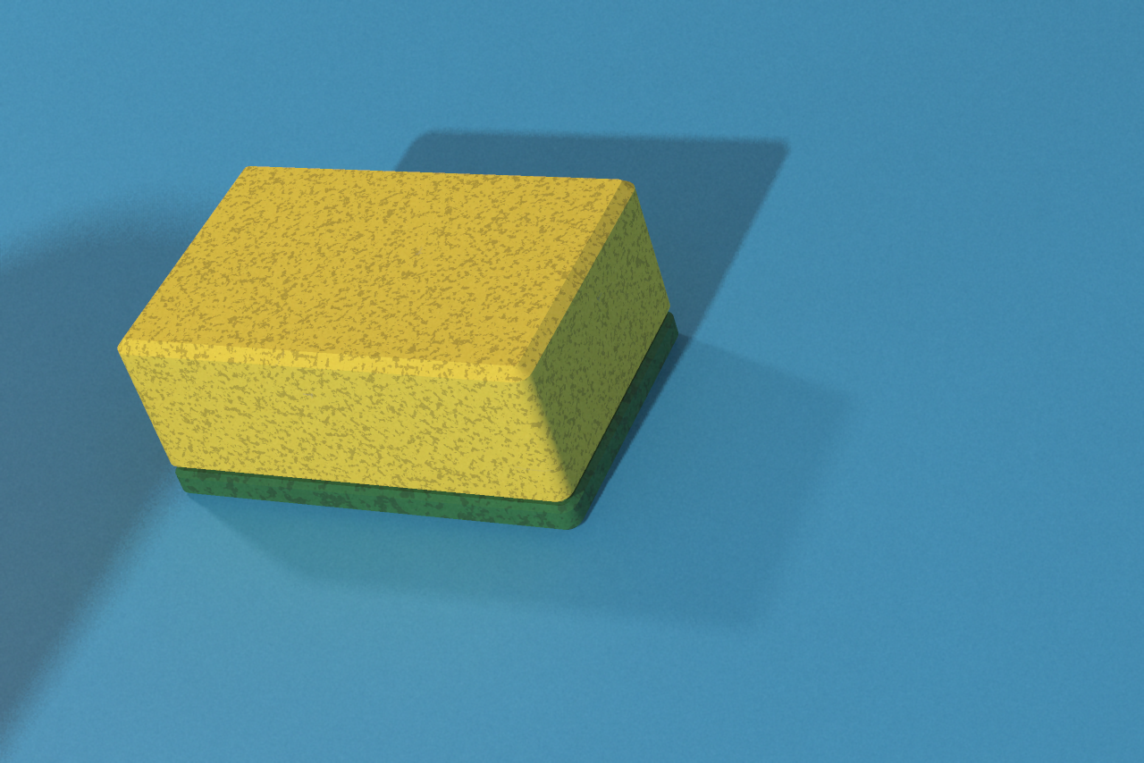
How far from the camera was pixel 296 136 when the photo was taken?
2.017 ft

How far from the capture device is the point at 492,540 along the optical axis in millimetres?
497

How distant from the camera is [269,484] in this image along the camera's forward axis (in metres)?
0.516

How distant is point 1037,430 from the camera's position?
48.2 centimetres

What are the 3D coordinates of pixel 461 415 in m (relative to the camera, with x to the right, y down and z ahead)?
(-0.019, 0.006, 0.481)

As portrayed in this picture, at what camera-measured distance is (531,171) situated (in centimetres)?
58.1

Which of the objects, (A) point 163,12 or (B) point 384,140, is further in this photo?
(A) point 163,12

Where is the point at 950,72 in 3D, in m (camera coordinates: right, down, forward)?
(0.078, -0.064, 0.570)

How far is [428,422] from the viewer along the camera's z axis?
19.13 inches

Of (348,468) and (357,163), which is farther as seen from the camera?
(357,163)

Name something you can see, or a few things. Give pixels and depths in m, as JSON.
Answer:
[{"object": "sponge", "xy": [407, 342], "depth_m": 0.483}]

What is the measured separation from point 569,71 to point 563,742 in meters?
0.198

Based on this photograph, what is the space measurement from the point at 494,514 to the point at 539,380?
0.034 metres

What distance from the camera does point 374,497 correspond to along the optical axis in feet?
1.662

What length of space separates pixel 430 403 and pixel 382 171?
0.205 feet

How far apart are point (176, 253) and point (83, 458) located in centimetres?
6.4

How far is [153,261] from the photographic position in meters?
0.592

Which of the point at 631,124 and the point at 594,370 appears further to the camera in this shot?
the point at 631,124
